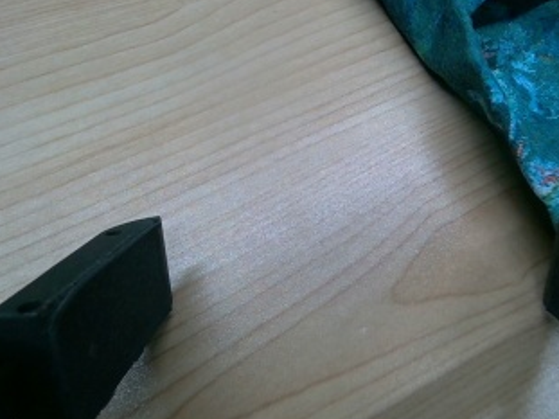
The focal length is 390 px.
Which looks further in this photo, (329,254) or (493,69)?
(493,69)

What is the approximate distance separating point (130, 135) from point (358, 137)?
0.070m

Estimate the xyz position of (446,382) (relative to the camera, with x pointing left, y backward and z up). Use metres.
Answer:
(-0.038, -0.086, -0.040)

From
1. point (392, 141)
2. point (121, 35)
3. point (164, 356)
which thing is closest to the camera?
point (164, 356)

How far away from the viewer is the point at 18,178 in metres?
0.119

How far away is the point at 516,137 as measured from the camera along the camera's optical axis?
96 millimetres

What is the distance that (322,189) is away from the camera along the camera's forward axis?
0.365 feet

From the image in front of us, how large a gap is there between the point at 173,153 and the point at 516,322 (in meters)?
0.105

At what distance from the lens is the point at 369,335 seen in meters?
0.092

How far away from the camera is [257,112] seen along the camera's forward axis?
12.6 cm

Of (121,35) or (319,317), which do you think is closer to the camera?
(319,317)

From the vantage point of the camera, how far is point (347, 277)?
9.9 cm

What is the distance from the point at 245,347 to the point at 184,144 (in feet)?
0.206

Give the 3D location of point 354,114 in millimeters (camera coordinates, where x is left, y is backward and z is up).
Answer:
(-24, -123, 31)

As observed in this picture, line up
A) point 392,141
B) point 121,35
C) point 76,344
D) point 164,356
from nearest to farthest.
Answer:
point 76,344 < point 164,356 < point 392,141 < point 121,35

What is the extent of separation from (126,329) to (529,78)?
0.141 meters

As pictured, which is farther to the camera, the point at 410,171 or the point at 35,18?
the point at 35,18

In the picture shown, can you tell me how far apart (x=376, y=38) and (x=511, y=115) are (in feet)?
0.204

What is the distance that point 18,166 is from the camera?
12.1cm

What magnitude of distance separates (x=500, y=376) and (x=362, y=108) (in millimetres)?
85

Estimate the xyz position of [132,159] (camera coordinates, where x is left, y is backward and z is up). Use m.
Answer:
(0.043, -0.120, 0.015)

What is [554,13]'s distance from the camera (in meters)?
0.133

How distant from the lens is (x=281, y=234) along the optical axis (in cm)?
10.6
